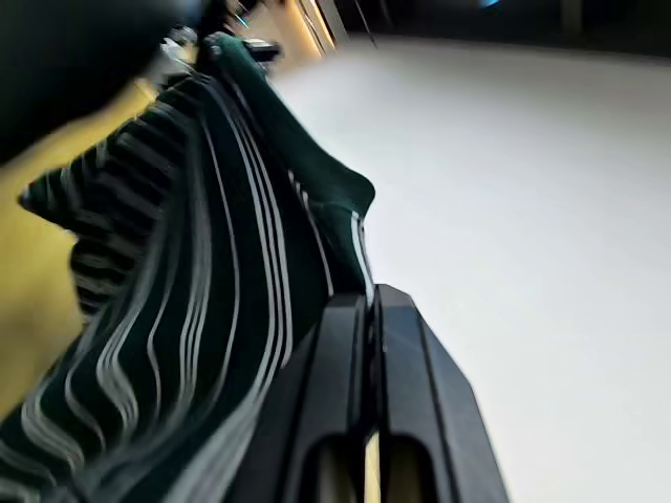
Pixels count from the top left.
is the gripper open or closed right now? it looks closed, with the two fingers pressed together at the tips.
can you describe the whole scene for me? a dark green or black fabric with light stripes hangs in folds down the left side, right by the gripper's fingertips. a large plain white surface fills most of the right side, with a yellowish surface on the far left. the background at the top is dark and blurry, with a few bright spots.
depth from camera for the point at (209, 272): The camera's distance to the point at (209, 272) comes out to 14.6cm.
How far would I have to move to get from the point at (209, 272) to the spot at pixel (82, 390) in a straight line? From the point at (209, 272) to the spot at pixel (82, 390) it is 7.0cm.
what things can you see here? a dark cloth with pale stripes, a pair of dark gripper fingers, a big plain white surface and a blurry yellowish area.
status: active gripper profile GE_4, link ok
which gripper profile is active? the active gripper profile is GE_4.
